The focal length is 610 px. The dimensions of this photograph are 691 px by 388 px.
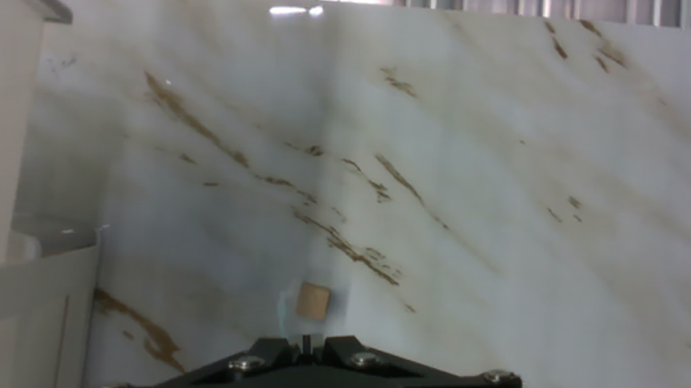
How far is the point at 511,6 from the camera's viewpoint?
1.438 ft

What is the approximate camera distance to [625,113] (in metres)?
0.439

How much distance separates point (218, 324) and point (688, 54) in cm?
38.2

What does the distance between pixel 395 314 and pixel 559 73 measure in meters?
0.206

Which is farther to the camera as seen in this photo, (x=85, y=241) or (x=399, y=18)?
(x=399, y=18)

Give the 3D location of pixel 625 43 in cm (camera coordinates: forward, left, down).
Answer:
(43.9, -19.8, -10.6)

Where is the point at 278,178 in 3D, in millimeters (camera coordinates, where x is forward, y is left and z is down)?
(427, 48, -11)

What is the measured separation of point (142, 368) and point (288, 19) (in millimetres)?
265

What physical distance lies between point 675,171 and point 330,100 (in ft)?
0.813

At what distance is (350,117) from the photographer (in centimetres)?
43.0

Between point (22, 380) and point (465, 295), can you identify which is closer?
point (22, 380)

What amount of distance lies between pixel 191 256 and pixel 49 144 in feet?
0.418

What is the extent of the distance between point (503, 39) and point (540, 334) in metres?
0.209

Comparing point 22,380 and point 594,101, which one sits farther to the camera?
point 594,101

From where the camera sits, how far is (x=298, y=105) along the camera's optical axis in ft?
1.405

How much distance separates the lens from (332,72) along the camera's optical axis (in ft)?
1.409

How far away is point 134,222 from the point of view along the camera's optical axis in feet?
1.385

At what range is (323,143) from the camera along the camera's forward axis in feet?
1.408

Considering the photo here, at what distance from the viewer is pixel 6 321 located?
30.0 centimetres

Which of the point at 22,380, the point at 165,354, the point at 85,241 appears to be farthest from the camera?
the point at 165,354

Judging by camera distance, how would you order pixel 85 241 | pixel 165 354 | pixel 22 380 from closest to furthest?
pixel 22 380, pixel 85 241, pixel 165 354

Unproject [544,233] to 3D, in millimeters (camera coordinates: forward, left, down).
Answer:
(436, -140, 28)

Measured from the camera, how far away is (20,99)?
304 millimetres
